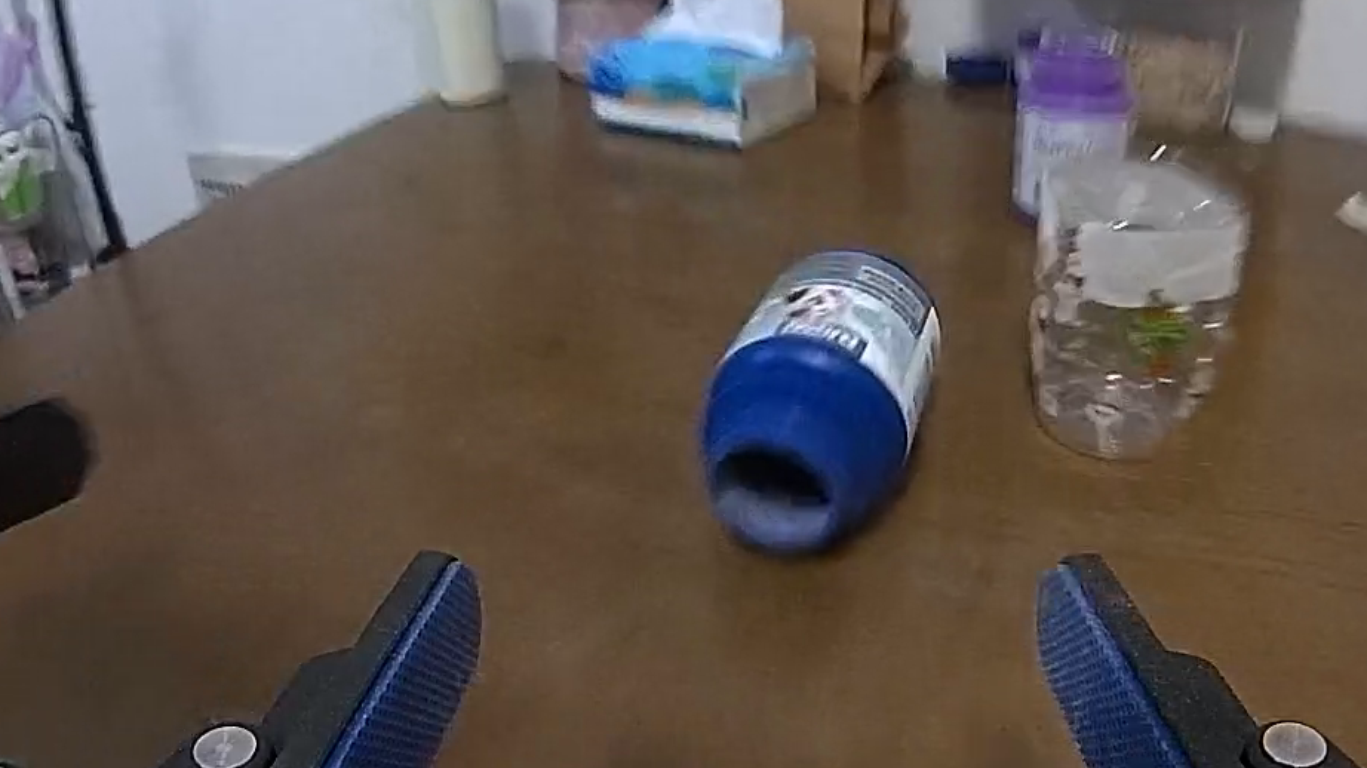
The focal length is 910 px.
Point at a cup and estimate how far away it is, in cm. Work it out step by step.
Location: (825, 401)
Opposite edges: (711, 372), (921, 432)
Apparent size = sqrt((921 - 711)^2 + (432 - 372)^2) = 218 px
Actual size ≈ 6.6 cm
Depth = focal length * actual size / apparent size = 910 * 6.6 / 218 = 27.6 cm
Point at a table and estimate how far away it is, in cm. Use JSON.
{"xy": [326, 380], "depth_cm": 37.2}
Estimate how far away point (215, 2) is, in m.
1.110
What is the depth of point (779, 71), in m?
0.614
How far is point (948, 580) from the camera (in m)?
0.260
